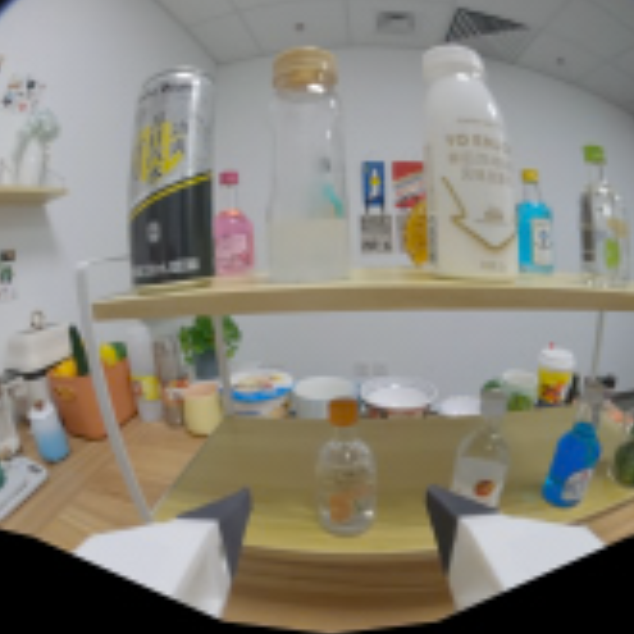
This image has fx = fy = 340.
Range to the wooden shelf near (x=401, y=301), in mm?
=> approx. 144 mm
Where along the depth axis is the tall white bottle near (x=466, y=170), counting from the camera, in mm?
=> approx. 144 mm
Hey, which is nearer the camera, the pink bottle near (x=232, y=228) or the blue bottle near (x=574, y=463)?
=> the blue bottle
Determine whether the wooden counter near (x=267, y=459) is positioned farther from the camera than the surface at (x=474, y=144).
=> yes
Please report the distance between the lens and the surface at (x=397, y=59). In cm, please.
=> approx. 167.4 cm
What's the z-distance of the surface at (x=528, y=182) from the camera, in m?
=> approx. 0.243 m
